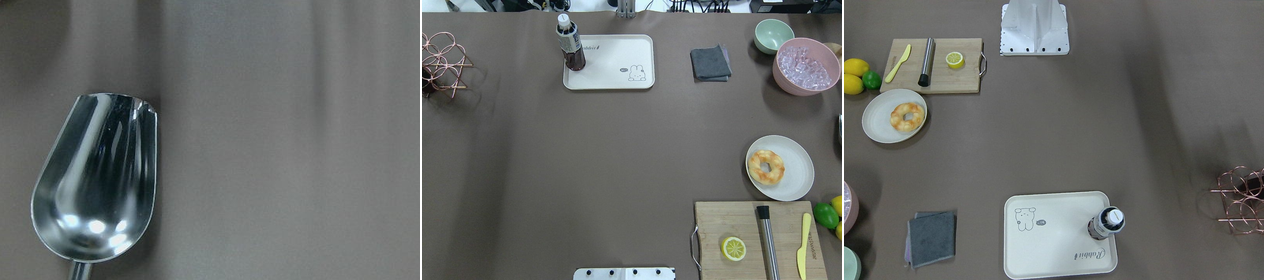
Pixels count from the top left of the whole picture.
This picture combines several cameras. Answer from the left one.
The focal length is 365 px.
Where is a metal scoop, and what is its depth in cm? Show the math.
Position in the image: (96, 184)
Opposite edges: (31, 199), (133, 244)
Apparent span = √((133 - 31)² + (244 - 199)²) = 111 px
Physical span ≈ 8.5 cm
Depth = focal length × physical span / apparent span = 365 × 8.5 / 111 = 28.0 cm
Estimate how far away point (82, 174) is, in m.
0.29
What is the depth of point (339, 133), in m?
0.34
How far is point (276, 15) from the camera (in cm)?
33.4
